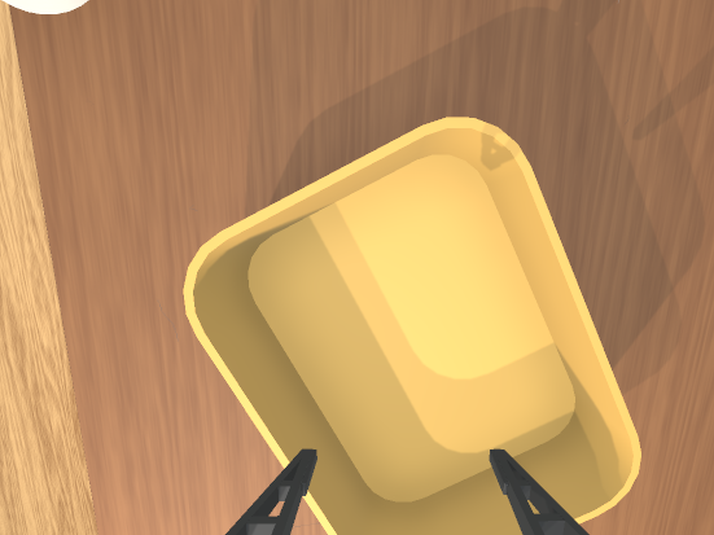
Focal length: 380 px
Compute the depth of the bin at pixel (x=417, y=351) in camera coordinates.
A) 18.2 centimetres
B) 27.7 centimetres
B
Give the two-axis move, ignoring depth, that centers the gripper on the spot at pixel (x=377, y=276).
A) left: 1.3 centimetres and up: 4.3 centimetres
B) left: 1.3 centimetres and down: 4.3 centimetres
A
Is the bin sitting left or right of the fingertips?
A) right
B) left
A
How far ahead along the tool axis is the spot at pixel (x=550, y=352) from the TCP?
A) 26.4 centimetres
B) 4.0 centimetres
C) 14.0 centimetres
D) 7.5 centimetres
C
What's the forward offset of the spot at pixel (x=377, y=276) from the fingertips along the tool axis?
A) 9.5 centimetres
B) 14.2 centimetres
B
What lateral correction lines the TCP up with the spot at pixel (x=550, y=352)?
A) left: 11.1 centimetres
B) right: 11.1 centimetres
B
